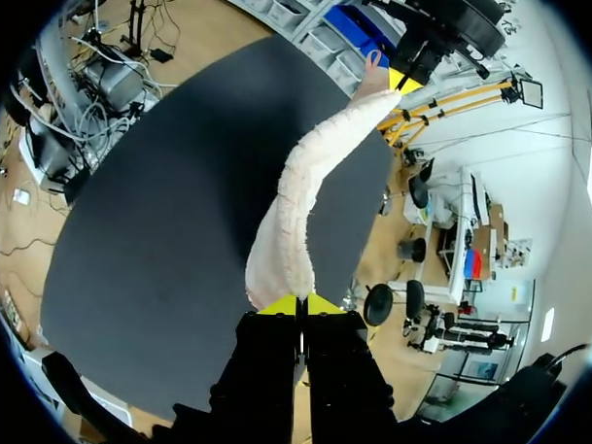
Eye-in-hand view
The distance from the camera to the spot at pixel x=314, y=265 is 499 millimeters.
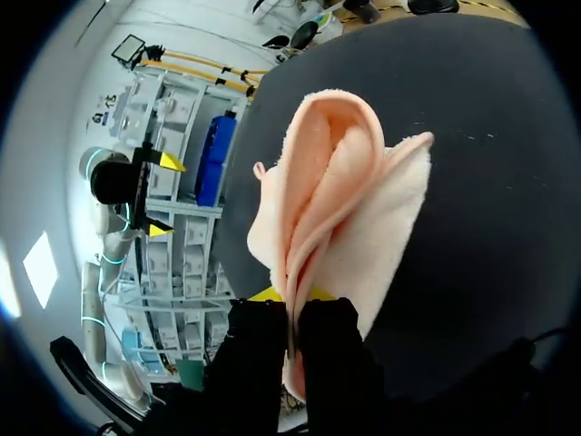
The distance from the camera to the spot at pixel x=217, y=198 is 1818 millimeters.
